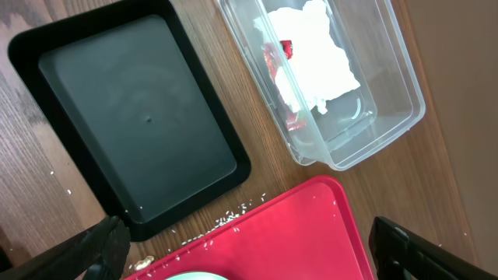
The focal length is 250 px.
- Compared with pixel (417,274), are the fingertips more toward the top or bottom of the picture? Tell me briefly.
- The fingertips are nearer the top of the picture than pixel (417,274).
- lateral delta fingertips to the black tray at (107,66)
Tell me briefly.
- Should be 18.5 cm to the left.
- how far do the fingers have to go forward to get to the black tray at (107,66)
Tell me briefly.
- Looks like 26.6 cm.
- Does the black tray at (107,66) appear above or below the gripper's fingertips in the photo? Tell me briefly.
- The black tray at (107,66) appears above the gripper's fingertips in the photo.
